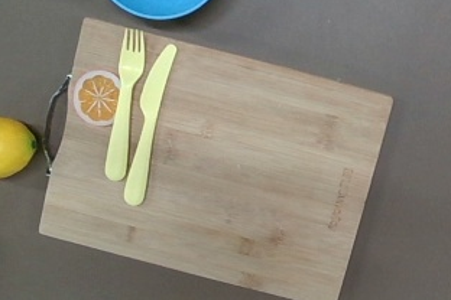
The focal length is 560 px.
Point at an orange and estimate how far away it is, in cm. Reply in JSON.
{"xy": [99, 85], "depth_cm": 57.8}
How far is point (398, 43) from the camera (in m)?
0.585
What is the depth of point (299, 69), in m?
0.589
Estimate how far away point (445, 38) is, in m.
0.584
